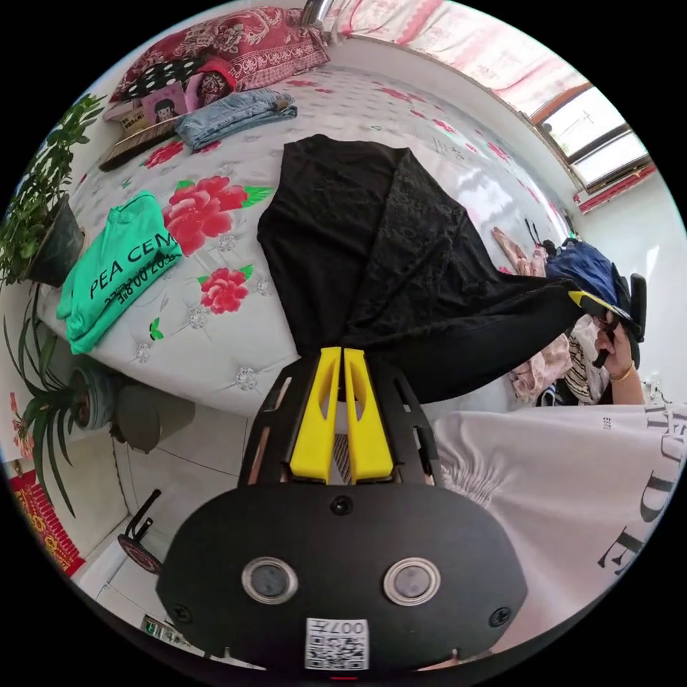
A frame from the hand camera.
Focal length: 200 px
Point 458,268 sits 397 mm from the camera.
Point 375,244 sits 360 mm from the camera.
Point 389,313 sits 359 mm from the camera.
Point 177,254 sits 262 mm from the camera.
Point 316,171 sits 351 mm from the camera.
